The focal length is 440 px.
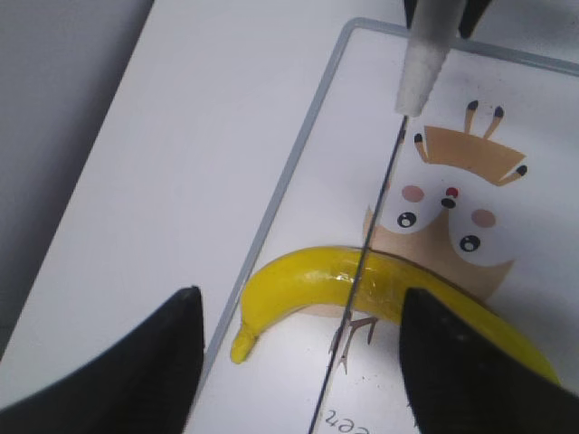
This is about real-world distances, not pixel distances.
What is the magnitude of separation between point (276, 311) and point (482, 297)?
4.67 inches

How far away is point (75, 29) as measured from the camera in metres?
0.349

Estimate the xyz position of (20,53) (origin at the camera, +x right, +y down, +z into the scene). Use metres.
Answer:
(-0.190, -0.105, 0.317)

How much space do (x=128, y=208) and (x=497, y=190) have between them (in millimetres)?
257

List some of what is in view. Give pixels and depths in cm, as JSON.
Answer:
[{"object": "thin blade", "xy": [375, 218], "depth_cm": 28.1}]

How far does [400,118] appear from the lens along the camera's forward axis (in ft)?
0.957

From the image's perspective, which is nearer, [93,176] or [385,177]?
[385,177]

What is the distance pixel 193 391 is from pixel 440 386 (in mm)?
59

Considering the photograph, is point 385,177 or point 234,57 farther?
point 234,57

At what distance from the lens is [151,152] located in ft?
1.131

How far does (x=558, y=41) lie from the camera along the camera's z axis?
0.279 meters

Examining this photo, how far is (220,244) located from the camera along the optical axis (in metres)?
0.312

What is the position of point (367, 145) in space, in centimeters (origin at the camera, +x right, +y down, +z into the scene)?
(5.1, -3.8, 29.4)

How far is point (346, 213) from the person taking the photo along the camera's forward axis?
0.288 metres

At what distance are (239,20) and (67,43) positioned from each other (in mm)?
134

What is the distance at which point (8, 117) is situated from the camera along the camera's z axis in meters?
0.325

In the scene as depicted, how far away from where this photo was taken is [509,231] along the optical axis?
25.9cm

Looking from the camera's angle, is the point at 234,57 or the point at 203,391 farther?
the point at 234,57
